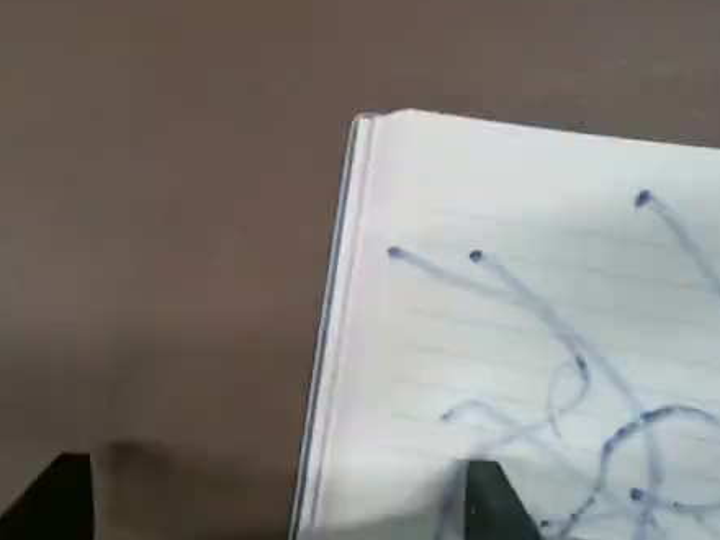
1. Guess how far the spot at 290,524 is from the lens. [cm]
15.3 cm.
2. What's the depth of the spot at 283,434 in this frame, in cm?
15.3 cm.
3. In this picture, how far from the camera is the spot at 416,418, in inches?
5.9 in.
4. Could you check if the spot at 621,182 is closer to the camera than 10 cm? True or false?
False.
